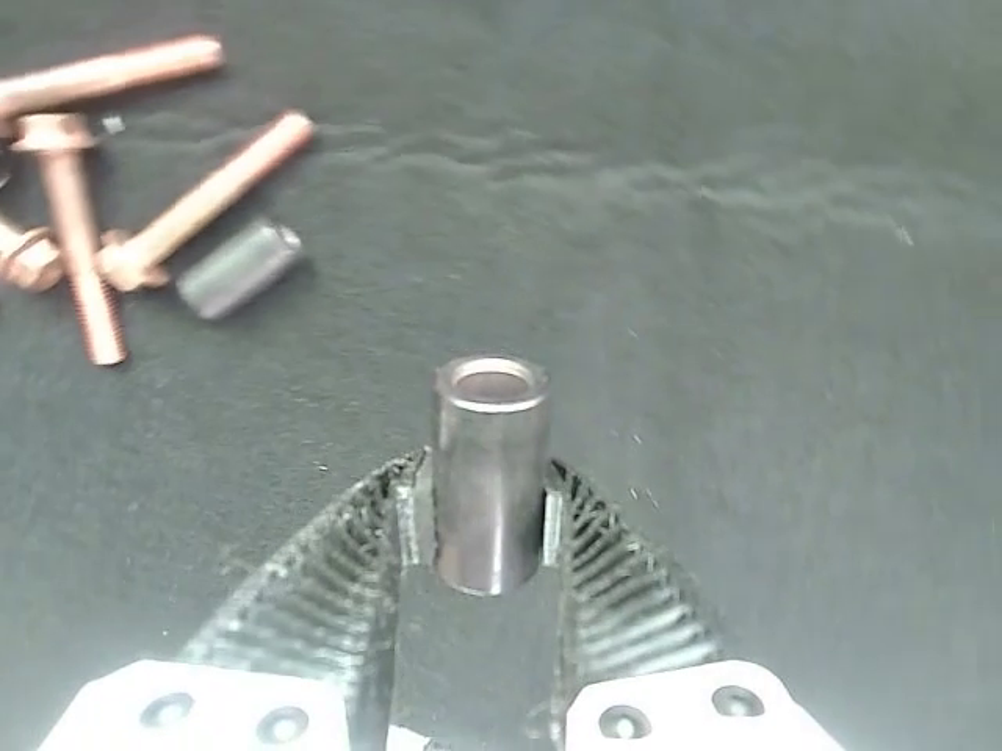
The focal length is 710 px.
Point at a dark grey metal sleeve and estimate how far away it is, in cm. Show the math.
Pixel: (492, 470)
Endpoints: (490, 357), (490, 595)
Size in pixels = 595 - 357 = 238 px
Real size ~ 4.0 cm
Distance = focal length * real size / size in pixels = 710 * 4.0 / 238 = 11.9 cm
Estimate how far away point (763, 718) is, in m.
0.076
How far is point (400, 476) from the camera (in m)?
0.120
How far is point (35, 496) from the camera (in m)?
0.249
